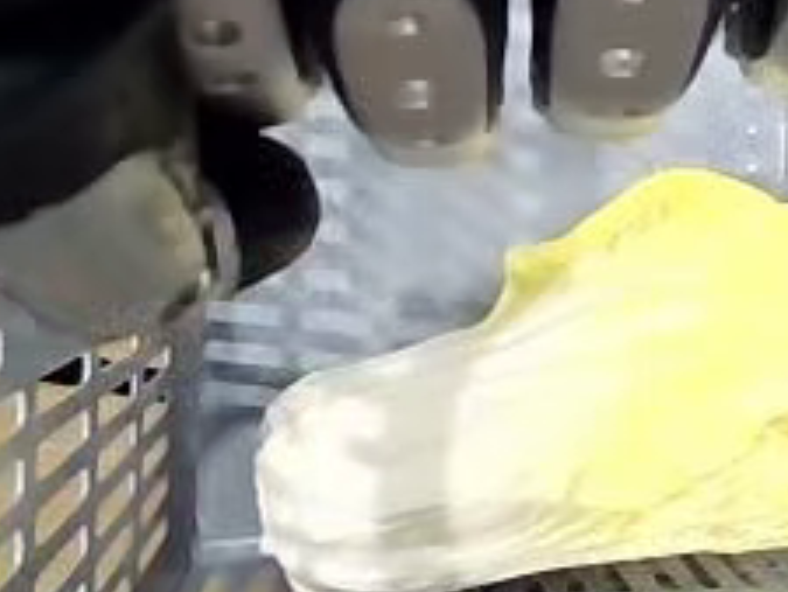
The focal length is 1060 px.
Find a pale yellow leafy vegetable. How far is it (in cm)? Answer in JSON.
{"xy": [628, 411], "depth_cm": 30.9}
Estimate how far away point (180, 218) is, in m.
0.094
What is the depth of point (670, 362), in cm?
31.3
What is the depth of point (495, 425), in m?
0.304
